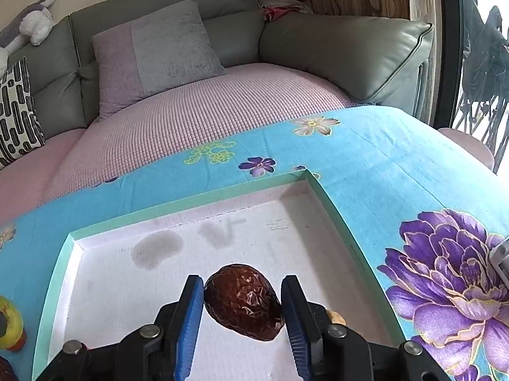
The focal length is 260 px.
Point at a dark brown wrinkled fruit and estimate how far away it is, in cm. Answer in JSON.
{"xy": [243, 310], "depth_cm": 11.6}
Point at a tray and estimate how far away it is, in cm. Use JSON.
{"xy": [56, 276], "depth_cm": 22.9}
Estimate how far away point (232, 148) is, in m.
0.383
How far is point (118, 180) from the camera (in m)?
0.389
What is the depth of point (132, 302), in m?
0.222
